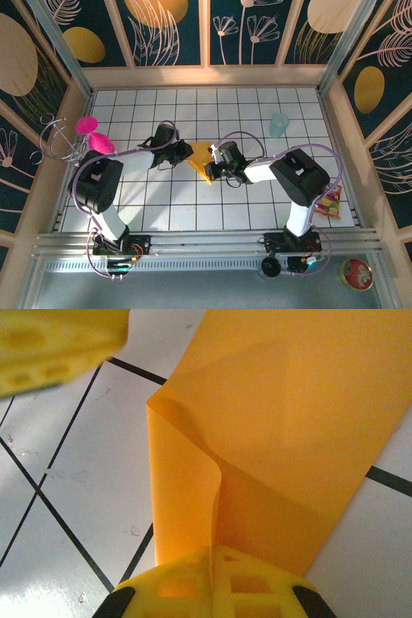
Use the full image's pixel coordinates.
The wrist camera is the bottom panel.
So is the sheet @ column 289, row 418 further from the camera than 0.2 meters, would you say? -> No
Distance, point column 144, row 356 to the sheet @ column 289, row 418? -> Around 0.094 meters
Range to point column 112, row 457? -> Around 0.140 meters
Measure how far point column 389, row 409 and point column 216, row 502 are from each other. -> Around 0.066 meters
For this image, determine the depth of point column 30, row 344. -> Around 0.065 meters
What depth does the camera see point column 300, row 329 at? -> Around 0.099 meters
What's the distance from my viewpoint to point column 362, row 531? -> Around 0.076 meters
